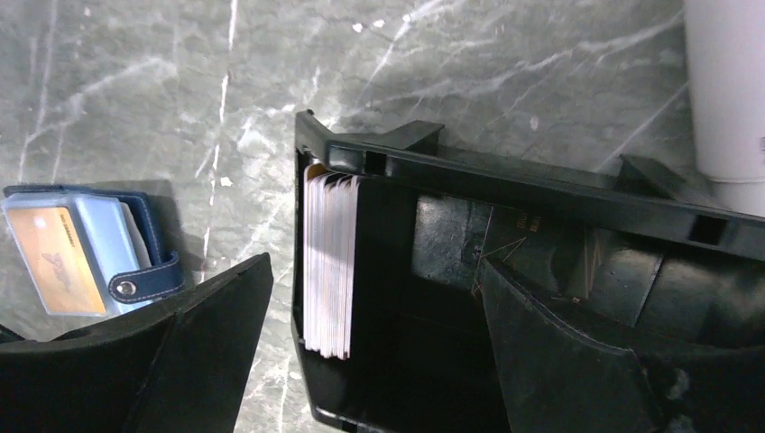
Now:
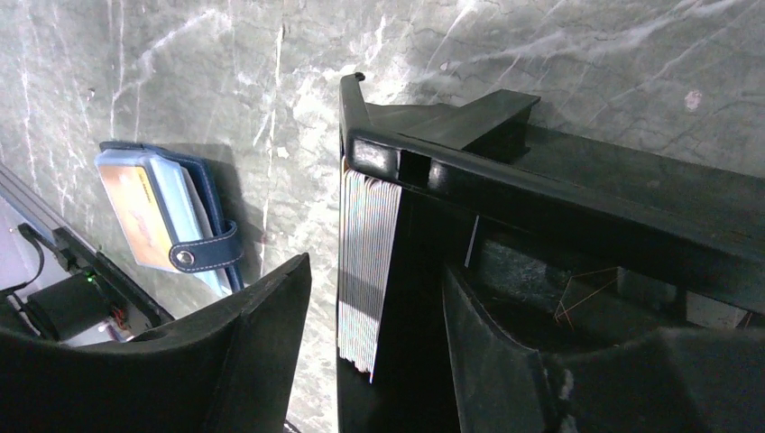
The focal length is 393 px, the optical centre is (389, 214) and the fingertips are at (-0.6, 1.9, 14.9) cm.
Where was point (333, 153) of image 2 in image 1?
[275, 178]
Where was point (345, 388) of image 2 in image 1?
[312, 378]
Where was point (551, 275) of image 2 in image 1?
[465, 258]
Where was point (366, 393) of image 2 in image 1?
[333, 377]
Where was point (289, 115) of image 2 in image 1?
[233, 147]
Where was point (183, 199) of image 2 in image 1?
[120, 233]
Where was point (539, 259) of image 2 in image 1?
[455, 247]
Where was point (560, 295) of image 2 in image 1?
[474, 274]
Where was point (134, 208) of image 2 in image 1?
[51, 251]
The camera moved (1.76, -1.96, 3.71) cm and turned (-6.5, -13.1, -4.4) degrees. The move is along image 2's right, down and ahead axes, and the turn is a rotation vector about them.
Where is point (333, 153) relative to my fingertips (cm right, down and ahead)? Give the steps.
Match in image 1: (275, 178)
Lens distortion: small
Without the rotation = (275, 178) rotated by (6.5, 13.1, 4.4) degrees = (371, 129)
Parallax in x = 371 - 333 = 38 px
Pixels from centre = 371 - 389 = -18 px
Depth = (focal length * move right - pixels from centre * move ahead) / parallax = (393 * 1.76 - (-18) * 3.71) / 38 = (691.68 - (-66.78)) / 38 = 758.46 / 38 = 20.0 cm
Right of the camera = (x - centre x) * depth / focal length = (333 - 389) * 20.0 / 393 = -2.8 cm
Down from the camera = (y - centre y) * depth / focal length = (153 - 214) * 20.0 / 393 = -3.1 cm
Offset = (right, down, depth) - fingertips = (-2.8, -3.1, 20.0) - (-0.6, 1.9, 14.9) = (-2.2, -5.0, 5.1) cm
Would the fingertips close on that exact spot? no
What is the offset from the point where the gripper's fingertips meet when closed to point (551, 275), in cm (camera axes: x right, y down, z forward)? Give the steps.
Match in image 1: (465, 258)
Lens distortion: small
Without the rotation = (465, 258) rotated by (6.5, 13.1, 4.4) degrees = (561, 224)
Parallax in y = 224 - 275 = -51 px
Pixels from centre = 224 - 214 = 10 px
Depth = (focal length * move down - pixels from centre * move ahead) / parallax = (393 * (-1.96) - 10 * 3.71) / (-51) = (-770.28 - 37.1) / (-51) = -807.38 / (-51) = 15.8 cm
Right of the camera = (x - centre x) * depth / focal length = (551 - 389) * 15.8 / 393 = 6.5 cm
Down from the camera = (y - centre y) * depth / focal length = (275 - 214) * 15.8 / 393 = 2.5 cm
Offset = (right, down, depth) - fingertips = (6.5, 2.5, 15.8) - (-0.6, 1.9, 14.9) = (7.1, 0.6, 0.9) cm
Would the fingertips close on that exact spot? no
